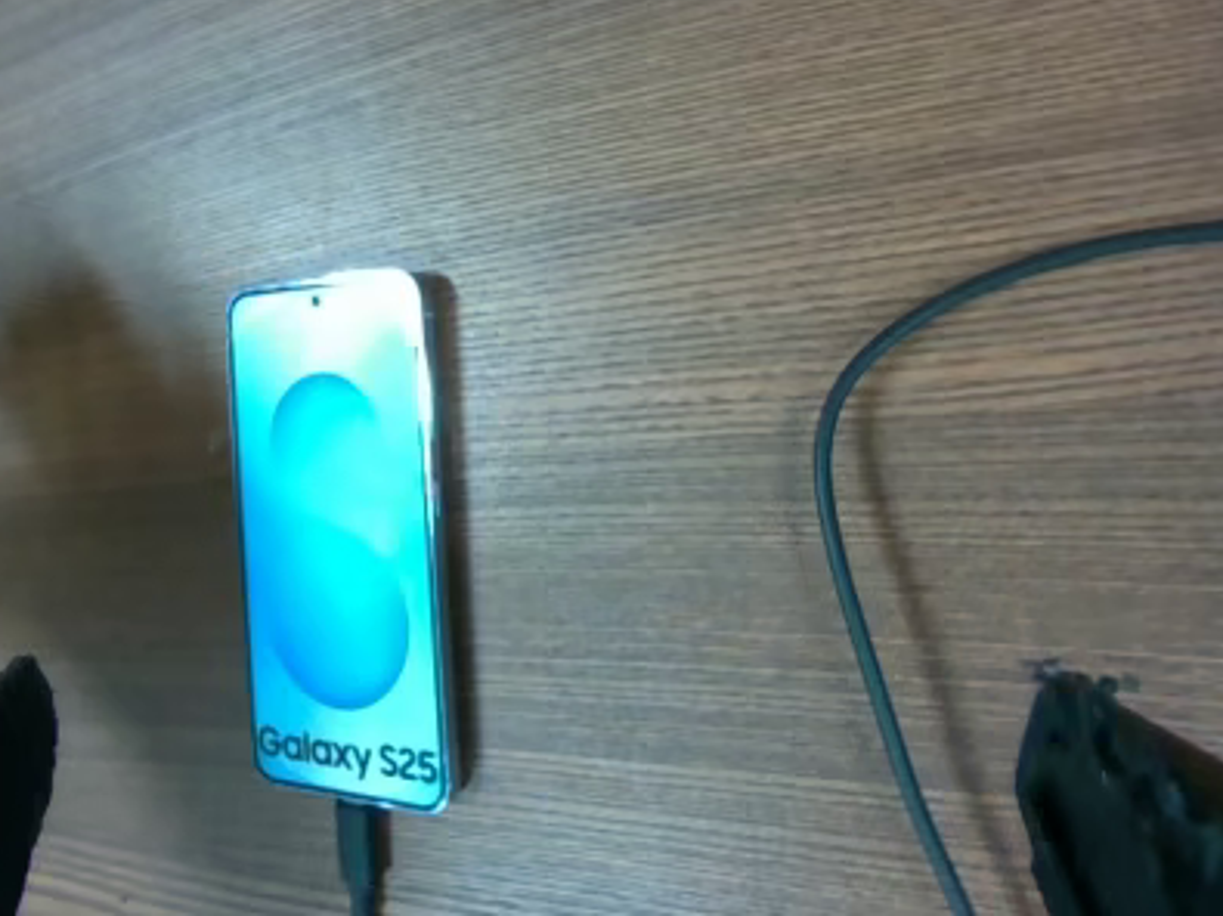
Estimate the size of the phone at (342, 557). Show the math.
Physical size ≈ 14.5 cm
Edge pixels: (328, 275), (355, 800)
Apparent size = √((355 - 328)² + (800 - 275)²) = 526 px
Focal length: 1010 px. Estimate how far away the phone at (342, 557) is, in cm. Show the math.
Distance from the camera = focal length · physical size / apparent size = 1010 · 14.5 / 526 = 27.8 cm
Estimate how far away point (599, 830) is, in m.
0.25
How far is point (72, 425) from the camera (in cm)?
33.7
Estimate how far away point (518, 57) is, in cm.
26.3
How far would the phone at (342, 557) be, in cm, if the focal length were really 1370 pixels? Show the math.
Distance from the camera = focal length · physical size / apparent size = 1370 · 14.5 / 526 = 37.8 cm
